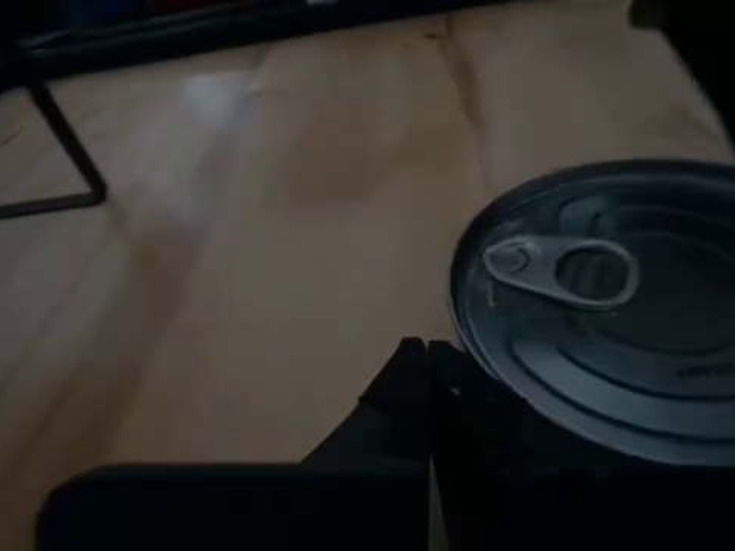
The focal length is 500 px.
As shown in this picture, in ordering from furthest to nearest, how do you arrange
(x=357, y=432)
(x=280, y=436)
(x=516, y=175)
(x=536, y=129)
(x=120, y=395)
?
1. (x=536, y=129)
2. (x=516, y=175)
3. (x=120, y=395)
4. (x=280, y=436)
5. (x=357, y=432)

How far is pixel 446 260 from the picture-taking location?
0.532 ft

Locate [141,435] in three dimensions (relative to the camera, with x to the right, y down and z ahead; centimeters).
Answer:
(-6.0, 4.2, 13.3)

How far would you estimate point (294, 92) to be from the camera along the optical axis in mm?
310

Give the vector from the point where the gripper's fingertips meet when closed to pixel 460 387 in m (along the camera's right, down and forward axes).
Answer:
(0.000, -0.002, -0.028)

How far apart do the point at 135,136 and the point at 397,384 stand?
0.284 meters

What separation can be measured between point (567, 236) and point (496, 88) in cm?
16.9

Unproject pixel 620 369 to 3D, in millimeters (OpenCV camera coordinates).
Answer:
(51, 19, 97)

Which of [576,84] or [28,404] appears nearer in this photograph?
[28,404]

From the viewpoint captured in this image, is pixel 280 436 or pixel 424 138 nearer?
pixel 280 436

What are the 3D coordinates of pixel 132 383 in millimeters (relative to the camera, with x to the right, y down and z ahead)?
(-69, 32, 148)

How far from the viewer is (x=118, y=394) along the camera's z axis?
14.6cm

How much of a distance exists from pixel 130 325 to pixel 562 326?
0.137 meters

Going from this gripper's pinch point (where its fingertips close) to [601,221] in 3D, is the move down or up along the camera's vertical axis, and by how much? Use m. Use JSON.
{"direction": "up", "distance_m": 0.034}

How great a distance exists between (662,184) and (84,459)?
0.532 ft

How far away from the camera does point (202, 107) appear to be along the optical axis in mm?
321

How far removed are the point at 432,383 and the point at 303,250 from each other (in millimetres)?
107

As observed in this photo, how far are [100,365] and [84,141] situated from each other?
0.211 m

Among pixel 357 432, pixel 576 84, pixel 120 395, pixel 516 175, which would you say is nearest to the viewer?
pixel 357 432

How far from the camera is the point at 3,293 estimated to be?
0.199 meters

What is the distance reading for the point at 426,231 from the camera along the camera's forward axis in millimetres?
177

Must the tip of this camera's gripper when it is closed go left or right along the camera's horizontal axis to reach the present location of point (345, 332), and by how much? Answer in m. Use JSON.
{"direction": "left", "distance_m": 0.022}

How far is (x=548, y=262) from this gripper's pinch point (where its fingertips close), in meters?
0.036

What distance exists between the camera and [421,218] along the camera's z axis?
18.3 centimetres

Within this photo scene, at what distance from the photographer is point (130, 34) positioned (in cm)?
43.8

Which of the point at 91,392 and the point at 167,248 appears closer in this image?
the point at 91,392

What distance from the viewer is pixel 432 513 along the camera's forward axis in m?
0.102
